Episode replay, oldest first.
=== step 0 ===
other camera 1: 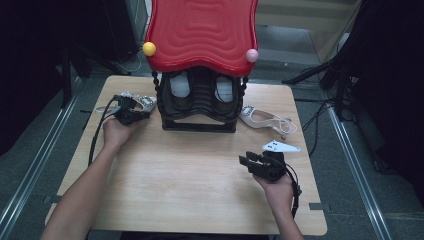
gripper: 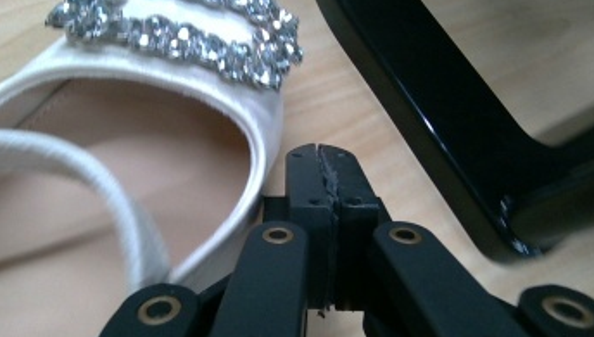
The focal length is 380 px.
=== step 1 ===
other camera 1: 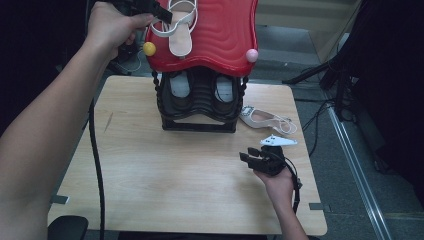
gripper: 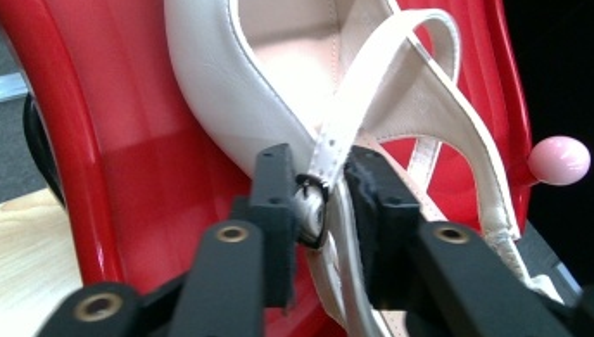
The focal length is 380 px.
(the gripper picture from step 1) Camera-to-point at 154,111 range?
Roughly 5.3 inches
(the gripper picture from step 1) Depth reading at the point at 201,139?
Roughly 5.7 inches
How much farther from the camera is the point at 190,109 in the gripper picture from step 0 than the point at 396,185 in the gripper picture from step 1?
1.5 inches
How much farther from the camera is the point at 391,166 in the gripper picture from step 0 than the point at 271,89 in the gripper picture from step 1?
1.3 inches
